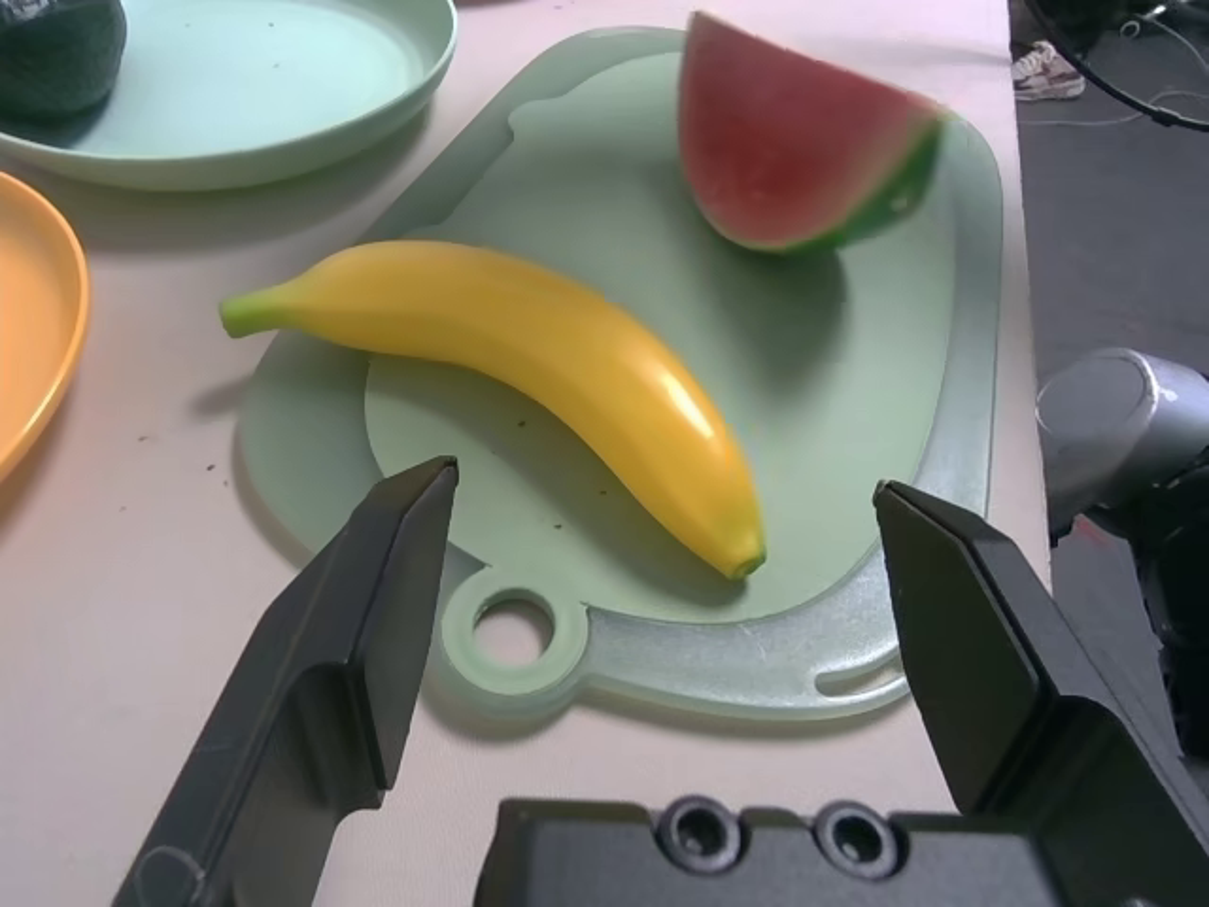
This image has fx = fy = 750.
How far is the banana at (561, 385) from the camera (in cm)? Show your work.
Actual span ≈ 13.1 cm
Endpoints: (318, 267), (749, 477)
Span in pixels = √((749 - 318)² + (477 - 267)²) = 479 px
Depth = focal length · actual span / span in pixels = 750 · 13.1 / 479 = 20.5 cm
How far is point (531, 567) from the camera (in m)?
0.184
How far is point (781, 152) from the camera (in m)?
0.227
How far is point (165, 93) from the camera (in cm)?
30.5
